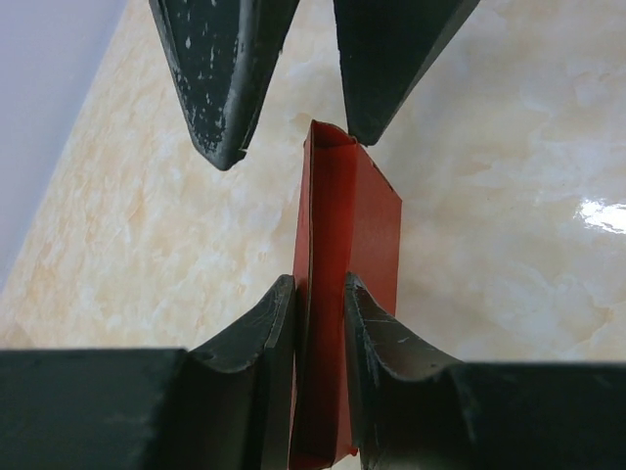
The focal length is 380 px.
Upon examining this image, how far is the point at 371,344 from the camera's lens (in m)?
0.08

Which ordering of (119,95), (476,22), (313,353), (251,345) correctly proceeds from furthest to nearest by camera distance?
(119,95) → (476,22) → (313,353) → (251,345)

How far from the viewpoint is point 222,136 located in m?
0.09

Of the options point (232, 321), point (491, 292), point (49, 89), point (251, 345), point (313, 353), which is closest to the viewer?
point (251, 345)

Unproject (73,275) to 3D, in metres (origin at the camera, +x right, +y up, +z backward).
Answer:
(-0.276, -0.045, -0.428)

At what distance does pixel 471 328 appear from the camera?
191mm

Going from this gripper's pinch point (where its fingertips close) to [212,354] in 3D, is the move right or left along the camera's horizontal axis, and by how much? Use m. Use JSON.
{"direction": "left", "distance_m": 0.021}

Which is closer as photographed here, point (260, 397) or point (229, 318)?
point (260, 397)

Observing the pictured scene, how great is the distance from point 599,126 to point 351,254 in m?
0.14

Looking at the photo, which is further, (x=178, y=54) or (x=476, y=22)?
(x=476, y=22)

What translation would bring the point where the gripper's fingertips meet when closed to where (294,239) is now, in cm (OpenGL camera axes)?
(-1.7, 1.7, -11.8)

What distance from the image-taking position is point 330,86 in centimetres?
28.7

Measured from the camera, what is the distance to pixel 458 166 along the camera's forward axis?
216mm

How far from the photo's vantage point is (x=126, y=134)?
1.462 ft

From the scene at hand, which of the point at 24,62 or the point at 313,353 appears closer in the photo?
the point at 313,353

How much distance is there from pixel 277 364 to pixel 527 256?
0.15 metres

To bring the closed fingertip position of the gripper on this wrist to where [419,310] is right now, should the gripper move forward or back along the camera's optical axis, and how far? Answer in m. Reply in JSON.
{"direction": "forward", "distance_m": 0.058}

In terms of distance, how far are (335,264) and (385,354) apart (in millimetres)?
74

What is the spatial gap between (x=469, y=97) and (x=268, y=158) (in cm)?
15.2

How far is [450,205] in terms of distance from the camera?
0.21 m

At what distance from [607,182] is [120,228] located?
0.41 meters

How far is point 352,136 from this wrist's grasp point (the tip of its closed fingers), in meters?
0.07

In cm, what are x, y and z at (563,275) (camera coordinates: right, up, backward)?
(11.4, -1.8, -17.5)

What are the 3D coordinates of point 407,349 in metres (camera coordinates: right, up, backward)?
(0.018, -0.023, -0.078)

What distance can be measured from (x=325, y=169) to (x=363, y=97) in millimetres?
34

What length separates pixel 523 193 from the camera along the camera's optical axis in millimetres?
193

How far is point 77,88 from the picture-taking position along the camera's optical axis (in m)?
0.55
